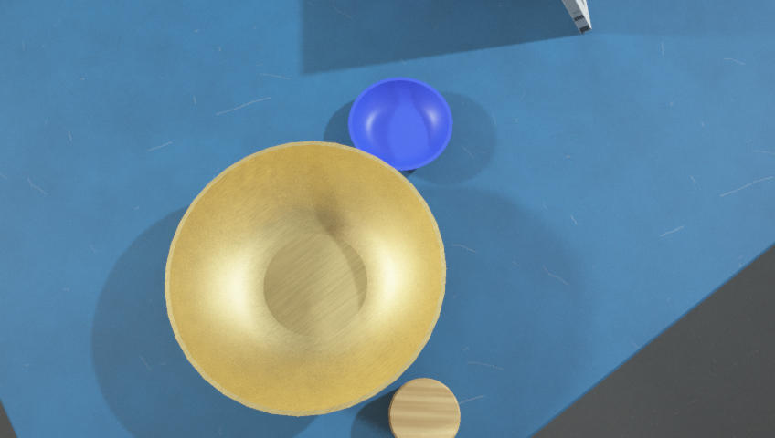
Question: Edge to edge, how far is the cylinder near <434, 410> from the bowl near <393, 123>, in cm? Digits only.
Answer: 15.8

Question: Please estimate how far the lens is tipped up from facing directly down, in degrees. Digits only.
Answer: 18

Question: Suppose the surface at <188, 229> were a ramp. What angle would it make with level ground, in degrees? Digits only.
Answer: 68

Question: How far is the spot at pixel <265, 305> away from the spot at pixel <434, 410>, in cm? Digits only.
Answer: 14.6

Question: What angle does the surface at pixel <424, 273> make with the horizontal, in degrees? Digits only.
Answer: 58

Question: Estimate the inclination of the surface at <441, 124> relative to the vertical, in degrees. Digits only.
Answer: 39

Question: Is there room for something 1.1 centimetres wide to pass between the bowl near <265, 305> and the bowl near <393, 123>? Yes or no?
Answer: Yes

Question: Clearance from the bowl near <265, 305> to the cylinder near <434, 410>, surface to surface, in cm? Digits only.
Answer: 1.8

